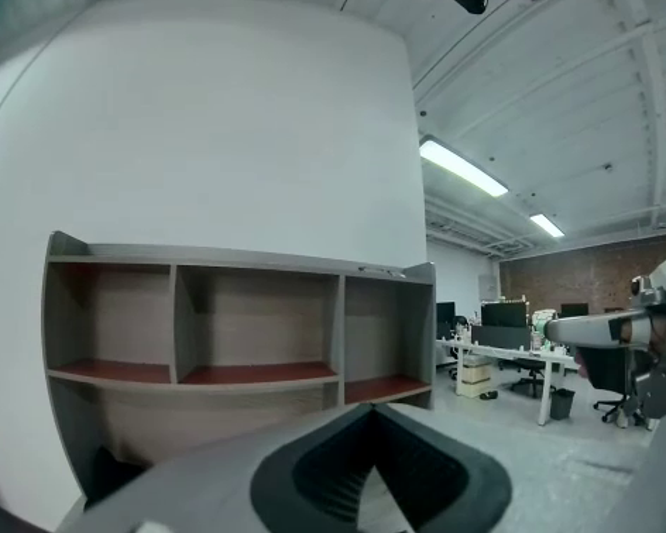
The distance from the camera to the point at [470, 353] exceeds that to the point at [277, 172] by 178.8 centimeters.
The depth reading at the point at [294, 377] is 37.4 centimeters.
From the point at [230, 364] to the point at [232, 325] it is 9.0 centimeters.
